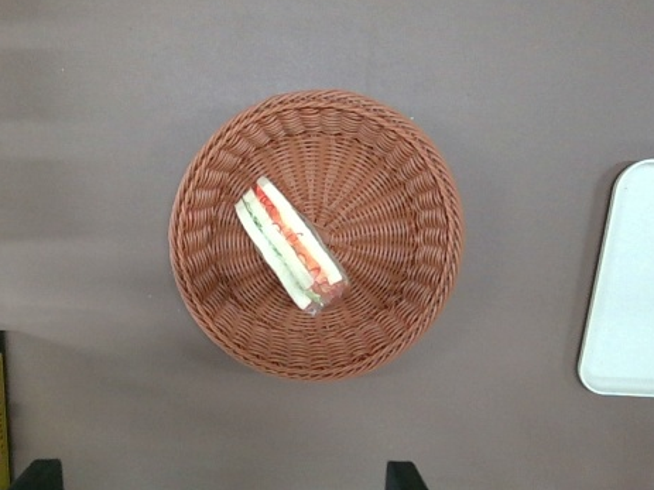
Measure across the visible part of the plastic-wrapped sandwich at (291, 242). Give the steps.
True size ≈ 5.3 cm
Opposite edges: (266, 262), (311, 228)
Apparent size = sqrt((311 - 266)^2 + (262 - 228)^2) = 56 px
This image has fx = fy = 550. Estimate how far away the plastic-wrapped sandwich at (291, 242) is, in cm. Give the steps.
Depth = focal length * true size / apparent size = 550 * 5.3 / 56 = 52.1 cm
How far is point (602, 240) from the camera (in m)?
0.598
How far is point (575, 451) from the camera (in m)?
0.659
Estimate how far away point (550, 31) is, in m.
0.551
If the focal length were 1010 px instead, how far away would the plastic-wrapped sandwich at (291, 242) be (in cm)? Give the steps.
Depth = focal length * true size / apparent size = 1010 * 5.3 / 56 = 95.6 cm
